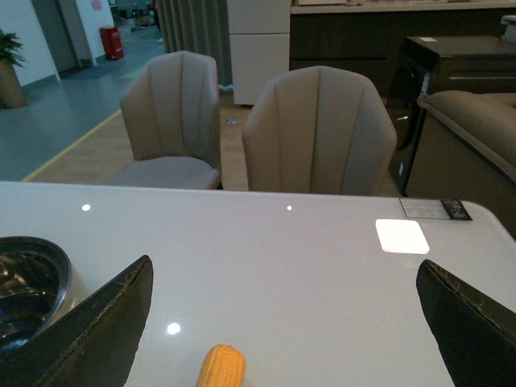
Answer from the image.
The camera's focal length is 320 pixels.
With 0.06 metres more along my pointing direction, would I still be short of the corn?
Yes.
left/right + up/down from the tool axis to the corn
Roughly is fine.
Move 0.05 metres left and 0.29 metres down to align with the corn.
